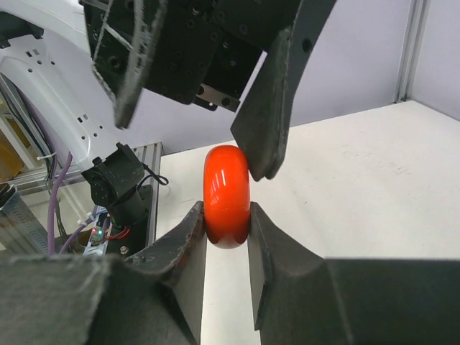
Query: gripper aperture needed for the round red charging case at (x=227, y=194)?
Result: Approx. 1.9 centimetres
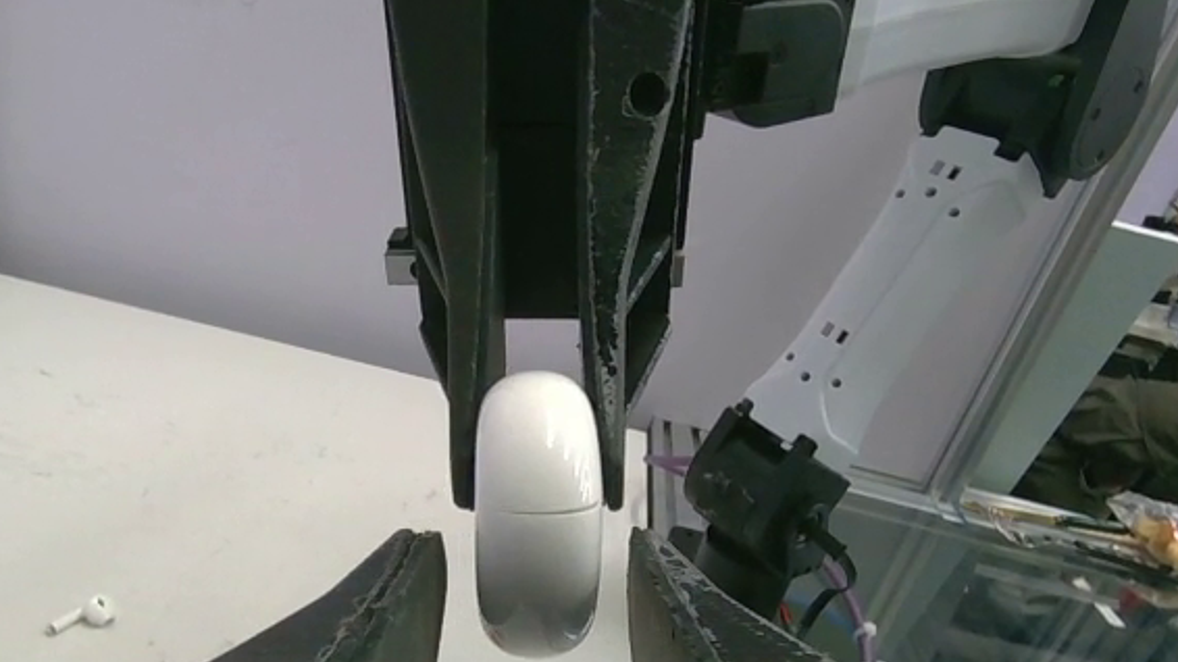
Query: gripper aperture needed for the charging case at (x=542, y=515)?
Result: Approx. 2.0 centimetres
